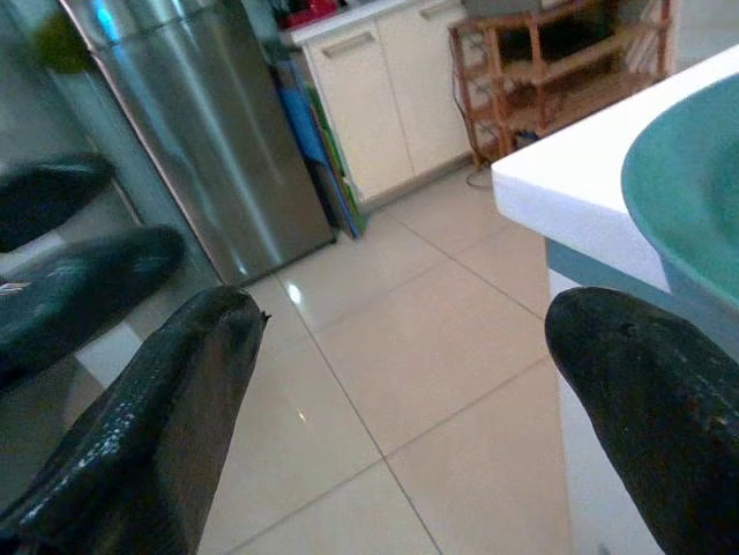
the spot at pixel (221, 290) camera depth (cm): 9
camera depth of the spot at pixel (252, 532) (cm): 96
the spot at pixel (252, 532) distance from the spot at pixel (289, 530) (cm): 9
distance the spot at pixel (221, 290) to the spot at pixel (582, 180) (cm): 21
